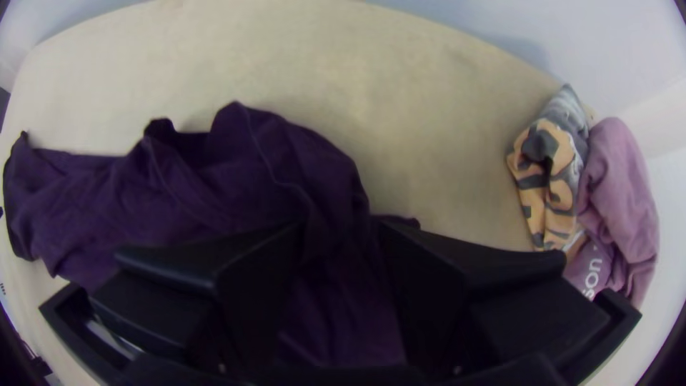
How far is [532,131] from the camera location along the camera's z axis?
0.150m

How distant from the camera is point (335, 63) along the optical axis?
0.586 feet

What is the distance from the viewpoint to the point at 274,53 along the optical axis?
6.82 inches

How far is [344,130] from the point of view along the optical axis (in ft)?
0.555

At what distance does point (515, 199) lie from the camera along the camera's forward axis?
180 millimetres

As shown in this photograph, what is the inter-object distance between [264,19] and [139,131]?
141 mm

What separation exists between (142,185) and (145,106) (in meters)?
0.085

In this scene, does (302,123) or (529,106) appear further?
(529,106)

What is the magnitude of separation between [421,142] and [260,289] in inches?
5.88

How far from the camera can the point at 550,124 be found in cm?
14.0

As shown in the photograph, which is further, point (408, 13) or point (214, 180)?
point (408, 13)

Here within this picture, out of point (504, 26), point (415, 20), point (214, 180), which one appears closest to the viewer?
point (214, 180)

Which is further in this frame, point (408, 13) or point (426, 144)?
point (408, 13)

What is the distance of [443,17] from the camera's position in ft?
0.775

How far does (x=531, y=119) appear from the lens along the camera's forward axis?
0.202 meters

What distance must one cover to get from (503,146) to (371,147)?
0.416 feet

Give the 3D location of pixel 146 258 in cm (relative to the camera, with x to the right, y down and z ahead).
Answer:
(-4.6, 2.2, 4.1)

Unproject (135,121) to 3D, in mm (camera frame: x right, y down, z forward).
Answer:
(-172, -35, 146)

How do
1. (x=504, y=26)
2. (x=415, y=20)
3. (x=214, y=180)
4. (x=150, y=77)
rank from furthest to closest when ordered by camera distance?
1. (x=504, y=26)
2. (x=415, y=20)
3. (x=150, y=77)
4. (x=214, y=180)

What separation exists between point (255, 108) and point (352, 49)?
3.53 inches

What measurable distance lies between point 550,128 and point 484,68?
0.316 feet

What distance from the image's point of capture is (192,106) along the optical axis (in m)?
0.156

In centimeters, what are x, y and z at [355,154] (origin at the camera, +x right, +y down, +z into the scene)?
(0.8, -0.7, 16.7)
